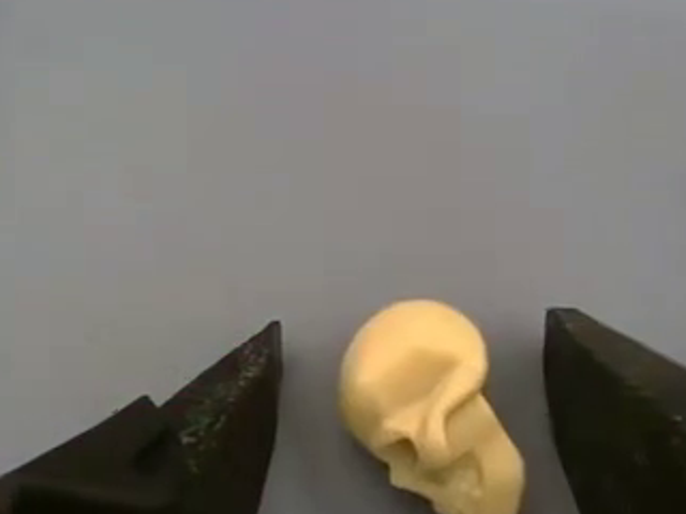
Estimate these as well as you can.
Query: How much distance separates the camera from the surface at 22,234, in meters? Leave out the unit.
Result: 0.125
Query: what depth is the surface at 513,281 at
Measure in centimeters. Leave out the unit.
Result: 12.8
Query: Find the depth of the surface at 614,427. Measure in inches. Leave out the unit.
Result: 3.2
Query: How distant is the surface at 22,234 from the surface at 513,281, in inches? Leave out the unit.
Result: 3.5
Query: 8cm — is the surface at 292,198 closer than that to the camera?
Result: nope
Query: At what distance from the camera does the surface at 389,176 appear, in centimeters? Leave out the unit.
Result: 13.6
